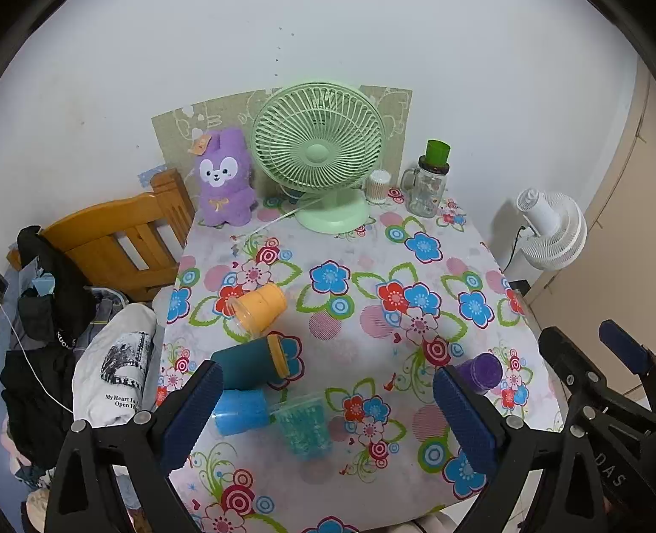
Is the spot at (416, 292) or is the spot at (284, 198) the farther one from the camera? Between the spot at (416, 292) and the spot at (284, 198), the one lying at greater depth is the spot at (284, 198).
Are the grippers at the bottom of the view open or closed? Both are open
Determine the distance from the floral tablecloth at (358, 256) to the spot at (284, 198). The floral tablecloth at (358, 256) and the spot at (284, 198) are 26.8 centimetres apart.
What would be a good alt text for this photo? Two robot grippers reach toward a table with a flowery cover, holding several cups, a fan and a plush toy.
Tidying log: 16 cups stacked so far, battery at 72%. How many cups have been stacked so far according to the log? The log says 16 cups have been stacked so far.
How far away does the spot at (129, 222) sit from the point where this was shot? The distance between the lens and the spot at (129, 222) is 57.0 centimetres.
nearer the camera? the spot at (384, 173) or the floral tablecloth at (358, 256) Out of the spot at (384, 173) and the floral tablecloth at (358, 256), closest to the camera is the floral tablecloth at (358, 256).
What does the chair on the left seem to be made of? The chair seems to be made of wood.
